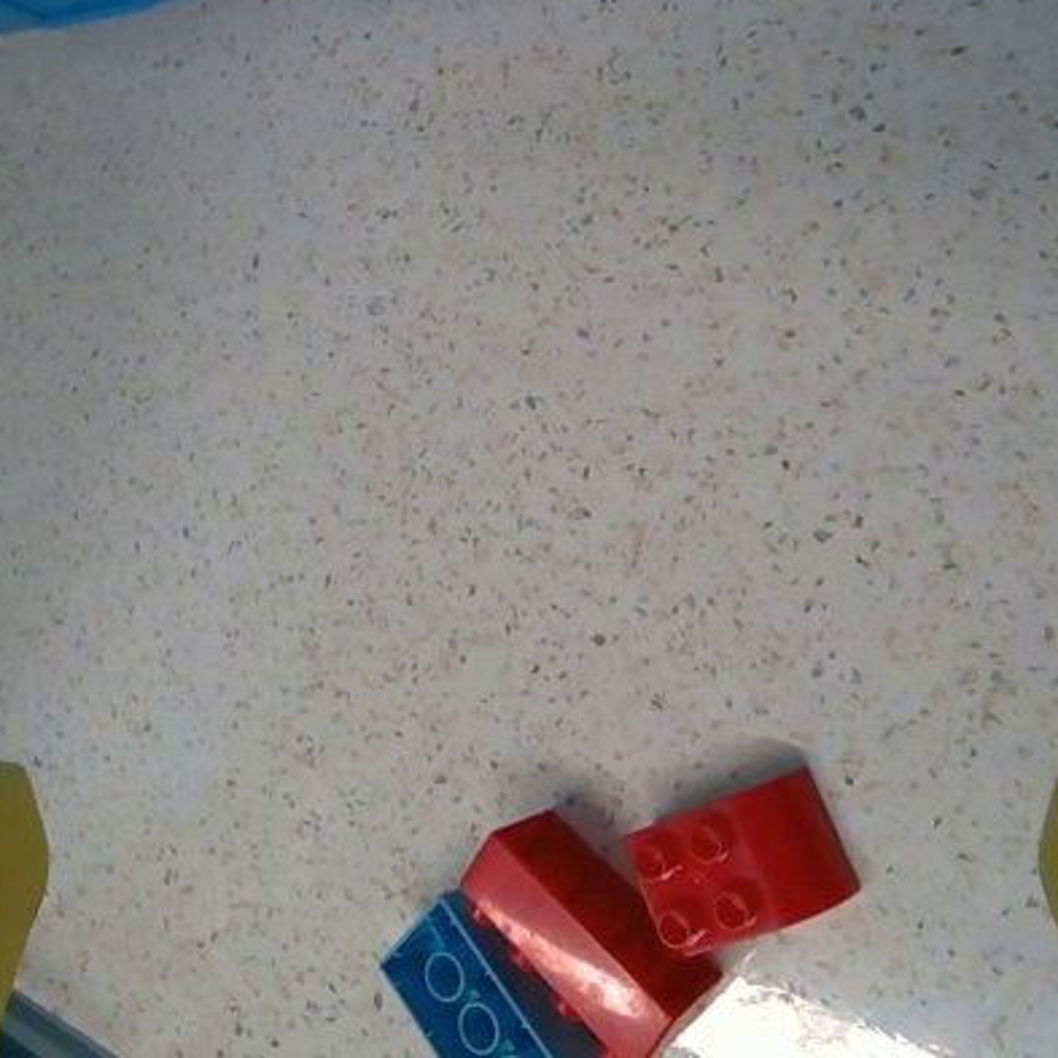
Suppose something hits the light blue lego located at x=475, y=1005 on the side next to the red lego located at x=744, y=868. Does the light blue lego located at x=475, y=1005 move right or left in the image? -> left
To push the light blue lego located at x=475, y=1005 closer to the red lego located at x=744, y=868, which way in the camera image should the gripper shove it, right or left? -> right
